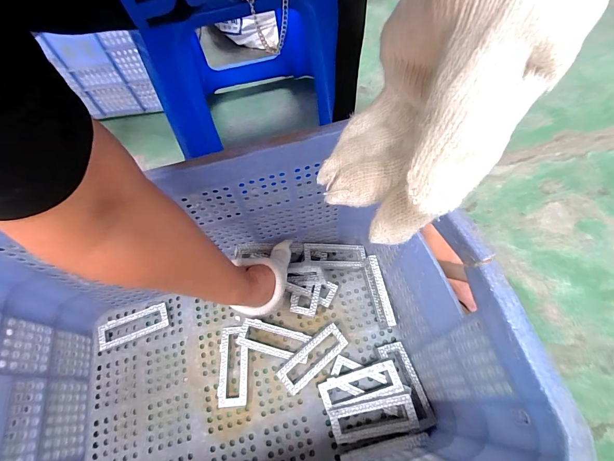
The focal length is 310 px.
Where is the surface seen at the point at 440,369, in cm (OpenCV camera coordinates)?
(16.2, 16.8, 37.1)

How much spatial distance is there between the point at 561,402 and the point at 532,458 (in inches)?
2.05

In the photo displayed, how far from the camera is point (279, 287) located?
1.421 feet

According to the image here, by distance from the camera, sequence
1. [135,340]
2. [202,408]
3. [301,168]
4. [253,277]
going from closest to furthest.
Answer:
1. [301,168]
2. [253,277]
3. [202,408]
4. [135,340]

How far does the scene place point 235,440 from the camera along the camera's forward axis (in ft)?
1.43

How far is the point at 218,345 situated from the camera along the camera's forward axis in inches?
19.83

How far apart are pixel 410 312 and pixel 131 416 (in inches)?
17.37

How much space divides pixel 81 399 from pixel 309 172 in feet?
1.54

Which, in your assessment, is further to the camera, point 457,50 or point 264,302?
point 264,302

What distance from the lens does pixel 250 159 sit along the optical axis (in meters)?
0.34

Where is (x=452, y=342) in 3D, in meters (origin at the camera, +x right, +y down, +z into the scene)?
(0.153, 0.118, 0.323)

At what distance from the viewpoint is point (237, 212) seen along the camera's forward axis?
1.337ft

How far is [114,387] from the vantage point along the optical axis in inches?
19.00

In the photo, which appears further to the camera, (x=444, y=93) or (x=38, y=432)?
(x=38, y=432)

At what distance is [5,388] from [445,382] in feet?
1.68

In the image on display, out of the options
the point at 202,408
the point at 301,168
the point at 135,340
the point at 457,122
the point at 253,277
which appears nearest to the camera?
the point at 457,122

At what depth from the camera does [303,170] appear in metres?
0.37

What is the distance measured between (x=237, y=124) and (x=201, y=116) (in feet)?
0.94

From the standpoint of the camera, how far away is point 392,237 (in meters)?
0.16

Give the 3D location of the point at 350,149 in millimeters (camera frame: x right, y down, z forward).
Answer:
(25, -47, 178)

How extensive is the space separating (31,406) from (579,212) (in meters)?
0.92

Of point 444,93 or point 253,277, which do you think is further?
point 253,277

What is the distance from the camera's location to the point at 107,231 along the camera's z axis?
8.10 inches
